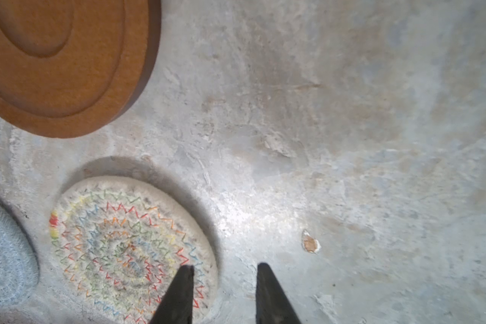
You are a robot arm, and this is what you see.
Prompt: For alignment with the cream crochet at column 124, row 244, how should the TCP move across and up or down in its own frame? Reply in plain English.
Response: Aligning the claw with the cream crochet at column 124, row 244 in the gripper's own frame takes 51 mm left and 29 mm down.

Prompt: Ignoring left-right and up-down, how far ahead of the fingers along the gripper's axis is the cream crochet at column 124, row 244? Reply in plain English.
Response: The gripper's remaining advance to be level with the cream crochet at column 124, row 244 is 43 mm.

